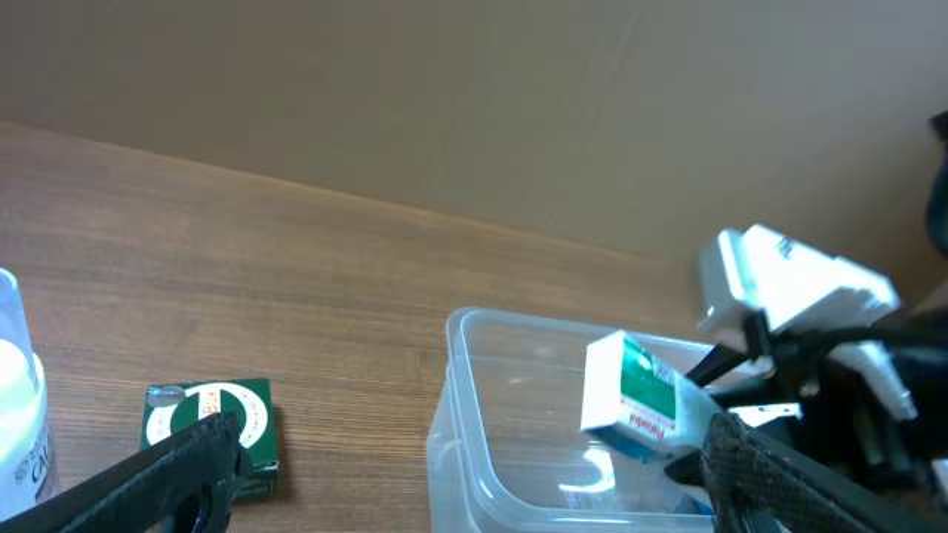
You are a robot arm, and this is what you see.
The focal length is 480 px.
Relative to the camera, the container located at [525, 475] sits at a depth of 31 centimeters.
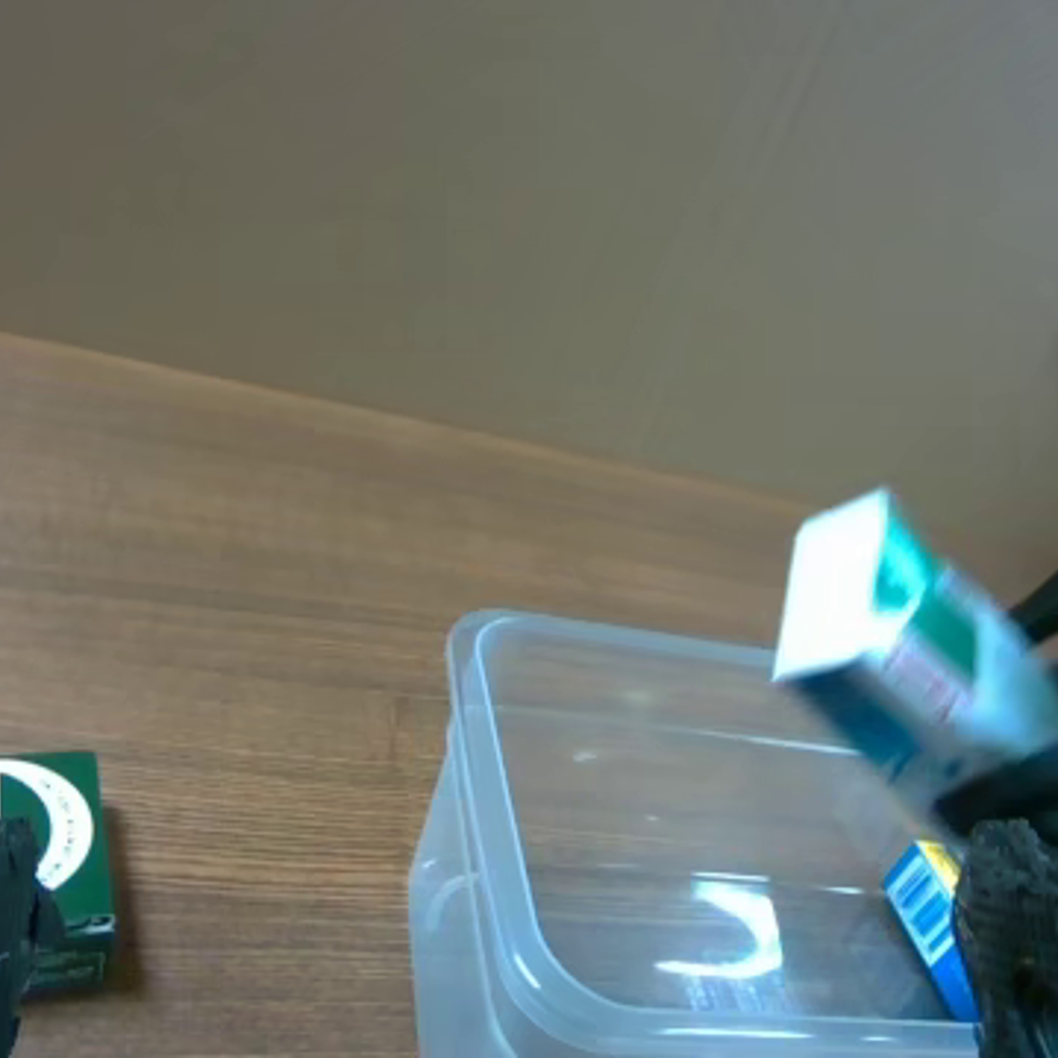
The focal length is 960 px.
Relative to the camera, the green-and-white Panadol box located at [909, 659] sits at a depth of 20 centimeters.
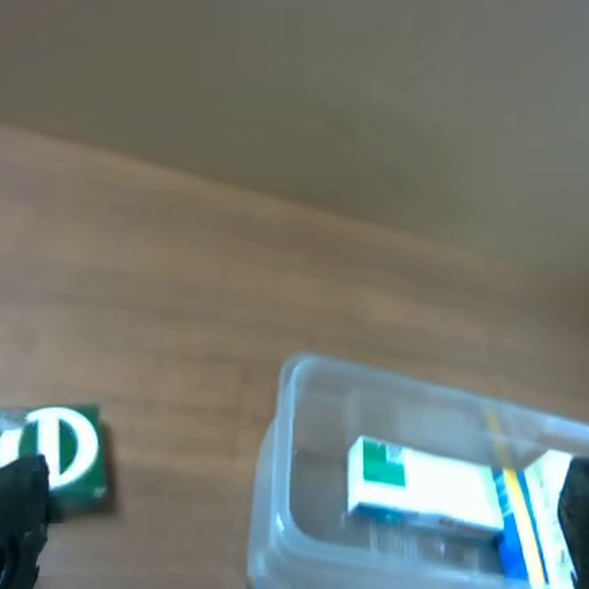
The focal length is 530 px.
Relative to the camera, the container located at [319, 547] sits at a depth of 27 centimeters.
